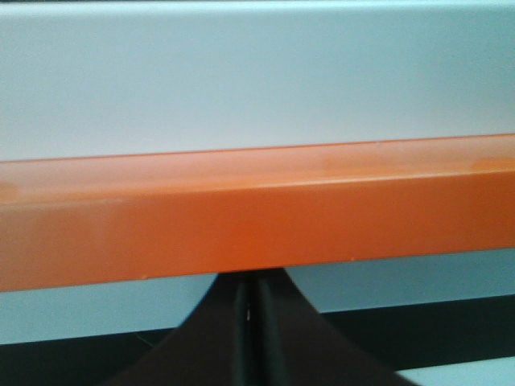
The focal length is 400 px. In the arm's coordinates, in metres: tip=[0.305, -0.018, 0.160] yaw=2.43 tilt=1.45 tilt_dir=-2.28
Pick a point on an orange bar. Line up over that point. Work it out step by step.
Orange bar: at (257, 218)
Where the gripper would land: (250, 274)
Offset right in the picture ≈ 0.002 m
Offset up in the picture ≈ -0.017 m (measured in the arm's xy plane; from this camera angle, the point appears above the landing spot)
Picture right, in the arm's axes = (cos(yaw), sin(yaw)) = (cos(2.43), sin(2.43)) = (-0.757, 0.653)
Picture up, in the arm's axes = (-sin(yaw), cos(yaw)) = (-0.653, -0.757)
Move = offset right × picture right + offset up × picture up = 0.002 × (-0.757, 0.653) + (-0.017) × (-0.653, -0.757) = (0.010, 0.014) m
Goal = tip + move = (0.305, -0.018) + (0.010, 0.014) = (0.315, -0.004) m
Length of the move = √(0.010² + 0.014²) = 0.017 m
Lined up to begin with (within 0.02 m)? 0.017 < 0.02, so yes
